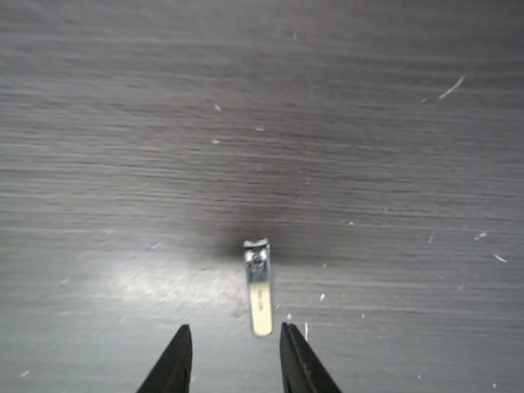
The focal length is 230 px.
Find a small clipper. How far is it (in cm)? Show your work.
Location: (256, 248)
Opposite edges: (256, 240), (261, 336)
Size in the image = sqrt((261 - 256)^2 + (336 - 240)^2) = 96 px
Real size: about 5.3 cm
Distance from the camera = focal length * real size / size in the image = 230 * 5.3 / 96 = 12.7 cm
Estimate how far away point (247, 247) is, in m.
0.120
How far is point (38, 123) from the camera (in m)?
0.107
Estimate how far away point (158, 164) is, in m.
0.111
